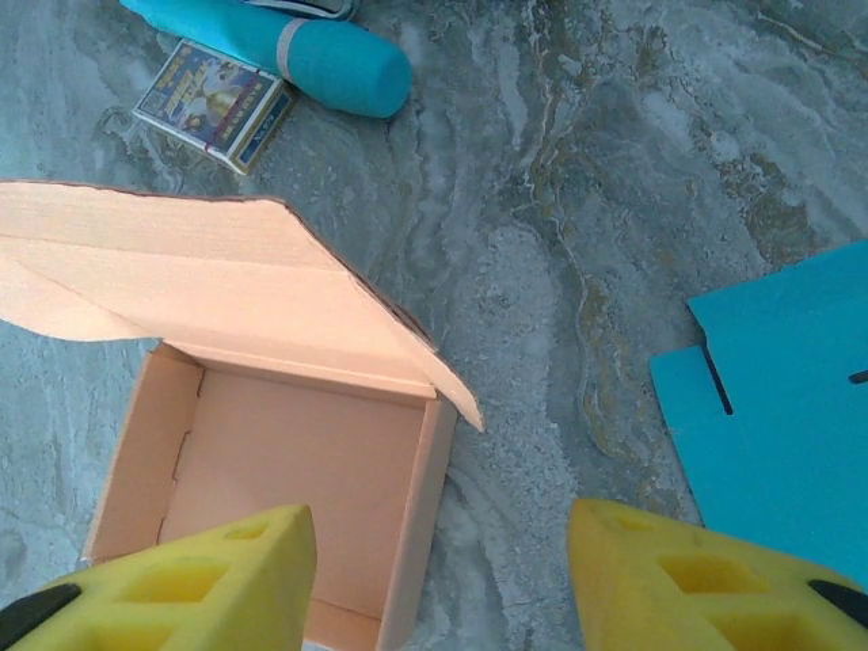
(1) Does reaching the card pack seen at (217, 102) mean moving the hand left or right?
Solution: left
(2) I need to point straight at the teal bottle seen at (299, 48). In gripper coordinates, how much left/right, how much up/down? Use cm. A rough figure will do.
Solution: 7 cm to the left, 9 cm up
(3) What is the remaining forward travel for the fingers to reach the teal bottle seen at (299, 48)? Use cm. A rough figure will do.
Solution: 26 cm
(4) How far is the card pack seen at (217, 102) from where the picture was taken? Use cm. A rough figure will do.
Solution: 32 cm
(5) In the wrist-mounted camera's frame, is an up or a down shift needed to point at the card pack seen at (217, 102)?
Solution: up
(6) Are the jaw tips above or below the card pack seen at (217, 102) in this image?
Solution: below
